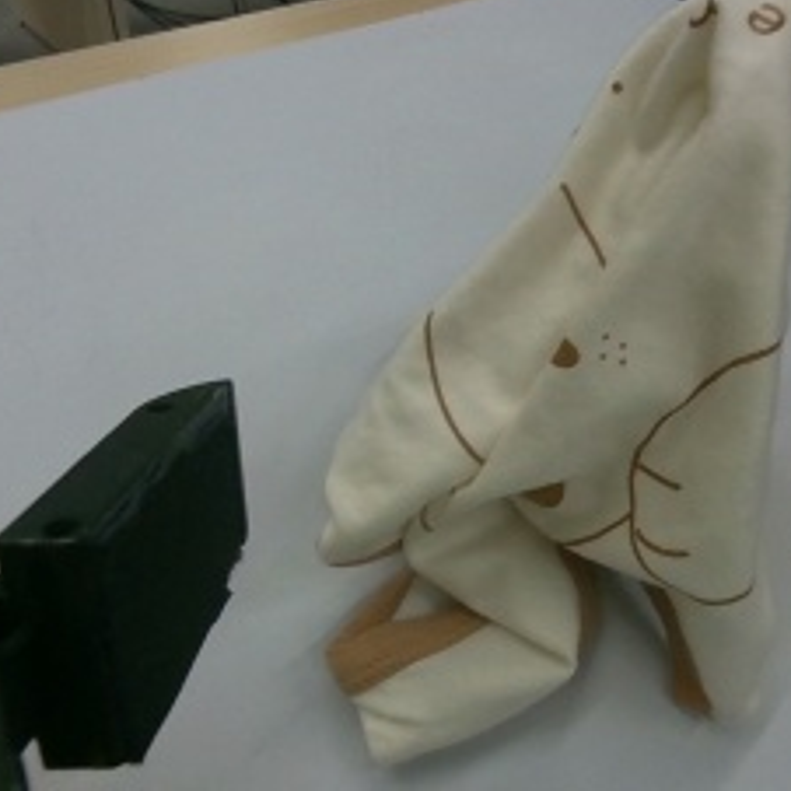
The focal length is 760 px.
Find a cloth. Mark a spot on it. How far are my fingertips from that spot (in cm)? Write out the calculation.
Where the fingertips would meet: at (528, 422), depth ≈ 11.4 cm
Cloth: at (554, 439), depth ≈ 16.9 cm
Ahead = object depth - fingertip depth = 16.9 - 11.4 = 5.5 cm
Right of the fingertips ≈ 1.1 cm
Down from the fingertips ≈ 0.7 cm
Distance = √(ahead² + right² + down²) = √(5.5² + 1.1² + 0.7²) = 5.7 cm
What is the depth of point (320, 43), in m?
0.469
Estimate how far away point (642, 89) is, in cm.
16.8
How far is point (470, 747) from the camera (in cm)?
18.9
